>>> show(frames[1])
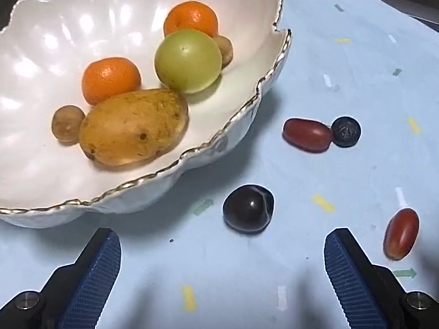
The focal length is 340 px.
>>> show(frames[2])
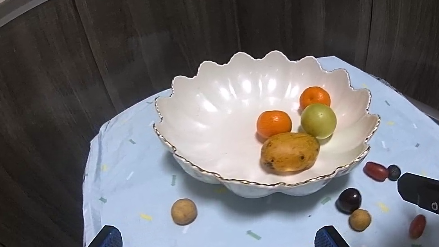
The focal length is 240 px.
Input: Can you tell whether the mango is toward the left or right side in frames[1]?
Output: Left.
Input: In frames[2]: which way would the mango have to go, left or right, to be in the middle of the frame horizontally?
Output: Left.
